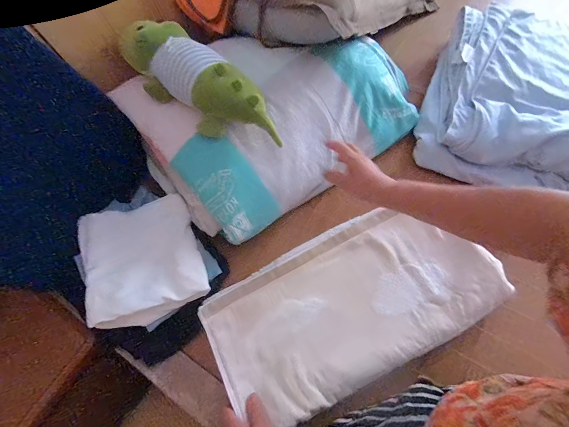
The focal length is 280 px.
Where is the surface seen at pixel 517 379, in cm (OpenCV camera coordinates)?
(28.0, 19.9, 34.2)

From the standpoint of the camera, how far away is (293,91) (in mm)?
611

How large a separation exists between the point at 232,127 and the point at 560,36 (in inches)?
29.99

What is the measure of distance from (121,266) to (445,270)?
597 mm

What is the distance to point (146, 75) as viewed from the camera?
0.560m

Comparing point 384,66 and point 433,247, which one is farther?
point 384,66

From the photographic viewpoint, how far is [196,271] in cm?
53.4

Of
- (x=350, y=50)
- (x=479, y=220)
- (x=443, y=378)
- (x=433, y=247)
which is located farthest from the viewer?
(x=350, y=50)

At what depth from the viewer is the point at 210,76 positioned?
0.484 m

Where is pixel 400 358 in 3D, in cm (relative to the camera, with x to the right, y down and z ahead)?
(19.1, 23.7, 46.7)

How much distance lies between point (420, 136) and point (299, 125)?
11.13 inches

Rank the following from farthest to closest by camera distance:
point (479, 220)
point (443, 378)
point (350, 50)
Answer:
point (350, 50), point (443, 378), point (479, 220)

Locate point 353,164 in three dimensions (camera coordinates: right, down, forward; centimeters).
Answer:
(11.7, -8.3, 47.9)

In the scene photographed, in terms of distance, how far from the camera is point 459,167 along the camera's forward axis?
60.9 centimetres

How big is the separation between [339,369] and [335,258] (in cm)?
19.1

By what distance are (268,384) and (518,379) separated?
0.334 meters

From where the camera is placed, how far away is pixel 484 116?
570 mm

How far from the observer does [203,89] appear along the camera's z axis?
49.5 centimetres

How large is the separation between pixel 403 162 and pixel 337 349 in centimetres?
44.4

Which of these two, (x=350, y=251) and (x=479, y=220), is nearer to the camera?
(x=479, y=220)

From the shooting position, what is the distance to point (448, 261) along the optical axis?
0.523m

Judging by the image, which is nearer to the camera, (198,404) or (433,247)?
(198,404)

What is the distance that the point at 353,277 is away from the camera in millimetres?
537
